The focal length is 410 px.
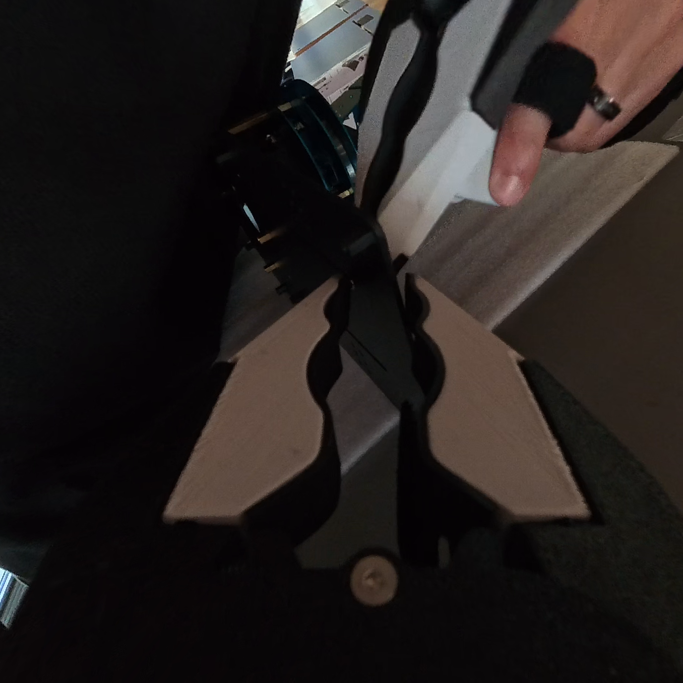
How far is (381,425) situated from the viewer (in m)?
0.218

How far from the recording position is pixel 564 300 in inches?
7.98

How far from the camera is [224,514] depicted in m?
0.067

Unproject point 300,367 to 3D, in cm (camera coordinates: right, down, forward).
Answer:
(-0.9, 0.5, 9.4)

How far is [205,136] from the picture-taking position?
0.731 feet

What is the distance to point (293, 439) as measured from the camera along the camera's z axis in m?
0.078

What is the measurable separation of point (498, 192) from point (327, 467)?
12.4 cm

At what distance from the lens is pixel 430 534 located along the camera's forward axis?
175 millimetres

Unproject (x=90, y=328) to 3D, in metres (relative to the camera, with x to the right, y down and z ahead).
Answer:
(-0.128, -0.008, 0.226)

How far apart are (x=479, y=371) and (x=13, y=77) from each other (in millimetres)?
195

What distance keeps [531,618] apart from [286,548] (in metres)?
0.033

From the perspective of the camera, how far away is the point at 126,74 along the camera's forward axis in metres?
0.183

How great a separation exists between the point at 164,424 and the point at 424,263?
223 mm

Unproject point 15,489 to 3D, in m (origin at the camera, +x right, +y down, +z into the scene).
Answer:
(-0.201, 0.091, 0.282)

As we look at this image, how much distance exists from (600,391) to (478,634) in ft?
0.514

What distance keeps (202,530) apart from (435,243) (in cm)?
25.4

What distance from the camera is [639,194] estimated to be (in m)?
0.214

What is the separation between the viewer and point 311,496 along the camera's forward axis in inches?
2.88
